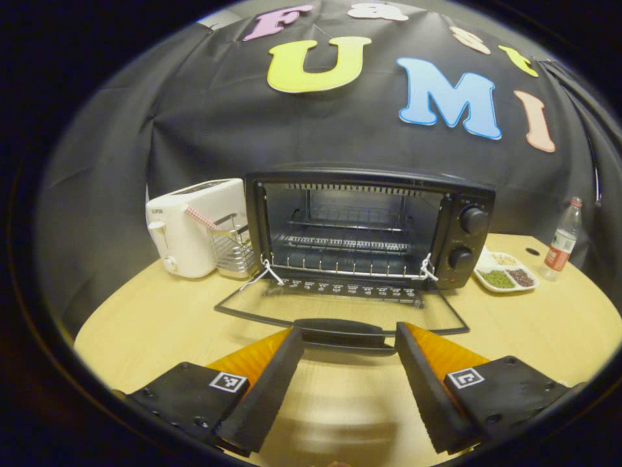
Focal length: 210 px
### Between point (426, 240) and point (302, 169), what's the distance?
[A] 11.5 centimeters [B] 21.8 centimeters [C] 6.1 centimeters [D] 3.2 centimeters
B

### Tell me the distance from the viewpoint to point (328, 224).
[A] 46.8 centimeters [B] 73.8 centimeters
A

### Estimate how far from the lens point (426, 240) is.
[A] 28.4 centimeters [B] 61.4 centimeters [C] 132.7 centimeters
A

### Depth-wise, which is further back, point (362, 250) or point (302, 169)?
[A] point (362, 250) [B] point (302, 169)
A

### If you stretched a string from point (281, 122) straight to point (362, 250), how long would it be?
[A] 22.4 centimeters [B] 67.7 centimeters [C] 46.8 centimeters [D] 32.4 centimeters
C

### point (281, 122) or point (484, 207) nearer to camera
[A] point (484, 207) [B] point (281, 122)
A

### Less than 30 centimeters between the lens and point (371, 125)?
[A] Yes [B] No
B

